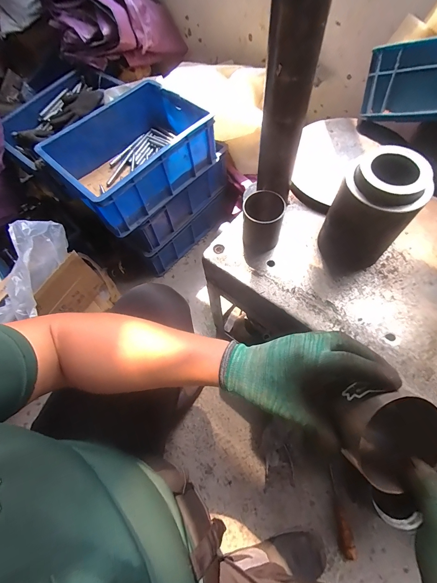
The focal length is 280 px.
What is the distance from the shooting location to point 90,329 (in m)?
0.368

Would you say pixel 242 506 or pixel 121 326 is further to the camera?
pixel 242 506

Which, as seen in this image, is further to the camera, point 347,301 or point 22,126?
point 22,126

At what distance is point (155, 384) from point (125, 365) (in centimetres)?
4.5

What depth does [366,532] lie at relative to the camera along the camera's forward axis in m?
0.698

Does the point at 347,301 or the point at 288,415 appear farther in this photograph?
the point at 347,301

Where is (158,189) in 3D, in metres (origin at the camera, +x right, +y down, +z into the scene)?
(-0.162, -0.277, 0.759)

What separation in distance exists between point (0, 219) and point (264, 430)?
1064mm

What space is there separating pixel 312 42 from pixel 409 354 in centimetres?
43.8

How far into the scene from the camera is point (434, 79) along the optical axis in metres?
0.500

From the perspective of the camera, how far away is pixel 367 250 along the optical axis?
0.452 metres

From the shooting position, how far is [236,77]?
80.2 centimetres

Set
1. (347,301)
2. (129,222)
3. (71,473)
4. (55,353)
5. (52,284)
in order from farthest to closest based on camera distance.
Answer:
(129,222) → (52,284) → (347,301) → (55,353) → (71,473)

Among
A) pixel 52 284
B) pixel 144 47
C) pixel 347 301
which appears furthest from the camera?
pixel 144 47

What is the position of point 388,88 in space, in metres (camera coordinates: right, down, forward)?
(0.332, -0.396, 0.545)

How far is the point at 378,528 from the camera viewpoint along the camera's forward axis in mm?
694

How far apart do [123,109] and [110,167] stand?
168 millimetres

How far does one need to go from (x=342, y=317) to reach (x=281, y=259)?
147mm

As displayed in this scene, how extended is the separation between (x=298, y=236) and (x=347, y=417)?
35.1cm

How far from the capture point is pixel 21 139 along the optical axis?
850mm

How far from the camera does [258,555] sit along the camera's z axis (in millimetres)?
601

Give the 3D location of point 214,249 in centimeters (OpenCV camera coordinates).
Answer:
(-0.8, -8.1, 53.5)

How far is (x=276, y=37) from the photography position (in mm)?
324
